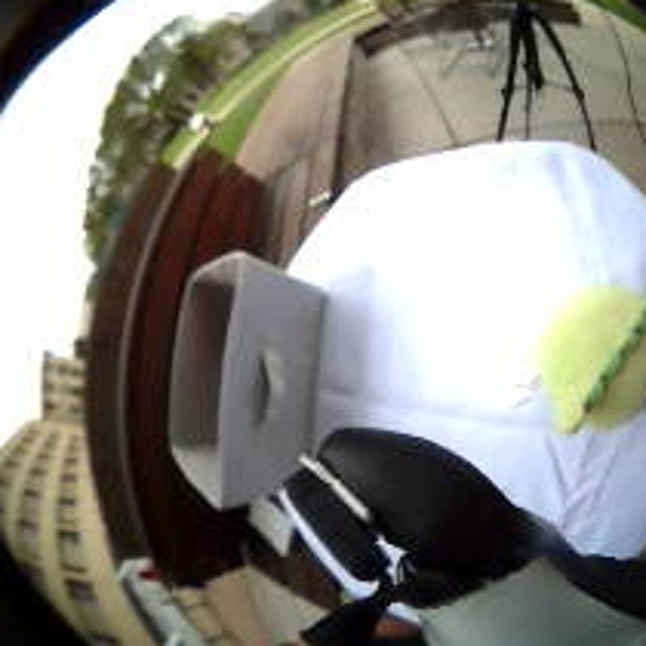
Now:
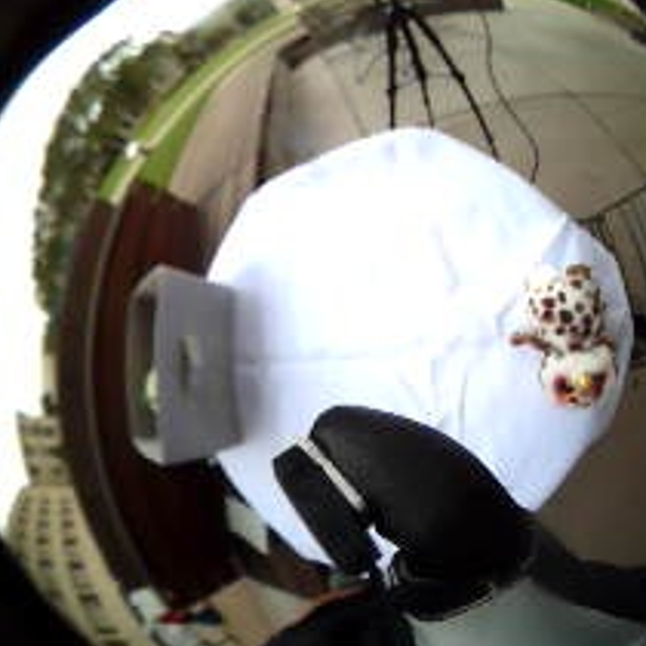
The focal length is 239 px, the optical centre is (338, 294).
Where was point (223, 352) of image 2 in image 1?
[309, 375]
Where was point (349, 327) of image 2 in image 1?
[498, 383]
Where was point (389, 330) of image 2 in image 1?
[546, 396]
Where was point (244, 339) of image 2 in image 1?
[339, 364]
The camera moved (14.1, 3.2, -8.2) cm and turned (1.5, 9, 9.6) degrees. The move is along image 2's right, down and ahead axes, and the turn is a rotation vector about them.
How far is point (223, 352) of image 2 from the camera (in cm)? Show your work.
In image 1: (309, 375)
Lens distortion: too large to triangulate
Estimated depth ≈ 41.5 cm
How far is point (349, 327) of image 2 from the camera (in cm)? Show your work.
In image 1: (498, 383)
Lens distortion: too large to triangulate
Estimated depth ≈ 33.2 cm
